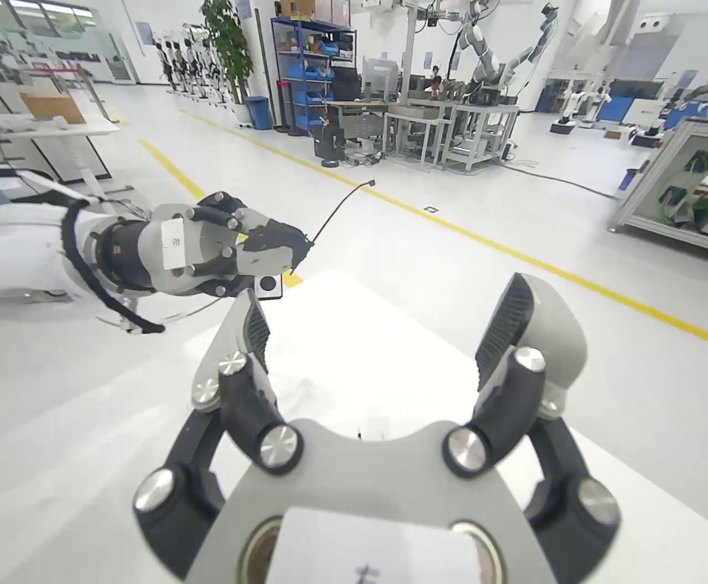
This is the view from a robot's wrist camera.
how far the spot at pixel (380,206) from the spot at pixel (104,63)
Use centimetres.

Around 654.6 centimetres.

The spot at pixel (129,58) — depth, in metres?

Close to 4.835 metres.

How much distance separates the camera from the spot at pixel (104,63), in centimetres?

466.4 centimetres from the camera.

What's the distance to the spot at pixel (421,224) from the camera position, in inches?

Depth: 90.8 inches.

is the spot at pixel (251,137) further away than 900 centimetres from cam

no

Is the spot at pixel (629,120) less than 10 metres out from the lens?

yes

